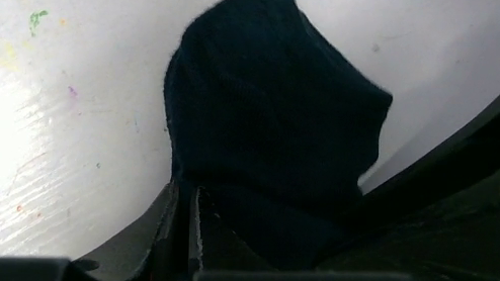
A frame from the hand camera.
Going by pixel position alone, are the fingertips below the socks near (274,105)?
yes
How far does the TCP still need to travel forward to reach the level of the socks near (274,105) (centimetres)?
3.4
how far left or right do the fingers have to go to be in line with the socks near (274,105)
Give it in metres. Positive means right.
+0.034
